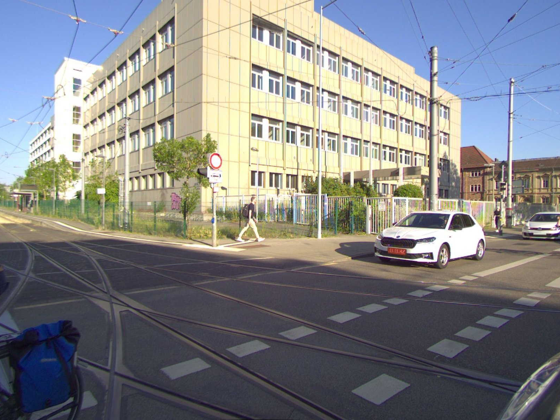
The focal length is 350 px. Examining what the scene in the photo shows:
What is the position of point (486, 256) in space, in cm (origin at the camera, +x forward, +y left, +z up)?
(1105, -631, -137)

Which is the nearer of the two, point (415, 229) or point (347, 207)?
point (415, 229)

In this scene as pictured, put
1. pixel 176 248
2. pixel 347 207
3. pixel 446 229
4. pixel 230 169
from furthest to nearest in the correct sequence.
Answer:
pixel 230 169 > pixel 347 207 > pixel 176 248 > pixel 446 229

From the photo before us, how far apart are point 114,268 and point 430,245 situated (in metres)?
7.56

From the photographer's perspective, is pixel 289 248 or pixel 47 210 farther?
pixel 47 210

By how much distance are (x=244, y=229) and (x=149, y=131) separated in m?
28.1

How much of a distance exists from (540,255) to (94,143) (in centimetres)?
5668

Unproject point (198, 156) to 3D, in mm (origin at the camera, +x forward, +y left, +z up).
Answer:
(17140, 4056, 2559)

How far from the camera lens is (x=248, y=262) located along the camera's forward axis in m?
9.16

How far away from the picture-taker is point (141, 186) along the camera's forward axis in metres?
39.0

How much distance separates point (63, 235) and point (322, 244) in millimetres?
12752

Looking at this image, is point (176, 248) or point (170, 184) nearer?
point (176, 248)

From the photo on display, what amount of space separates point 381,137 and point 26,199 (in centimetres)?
4978

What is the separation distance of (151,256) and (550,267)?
1060 cm

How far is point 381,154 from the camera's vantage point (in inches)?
1921

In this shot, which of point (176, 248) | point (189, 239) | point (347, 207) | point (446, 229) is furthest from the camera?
point (347, 207)

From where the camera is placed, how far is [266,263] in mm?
9062

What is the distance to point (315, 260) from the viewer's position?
9.59 meters

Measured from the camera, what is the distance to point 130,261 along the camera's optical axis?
9.22 m

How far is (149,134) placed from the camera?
1482 inches

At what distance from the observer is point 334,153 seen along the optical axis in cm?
4175

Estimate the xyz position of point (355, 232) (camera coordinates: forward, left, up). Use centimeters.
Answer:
(1815, -385, -113)

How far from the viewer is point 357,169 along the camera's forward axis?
4073cm
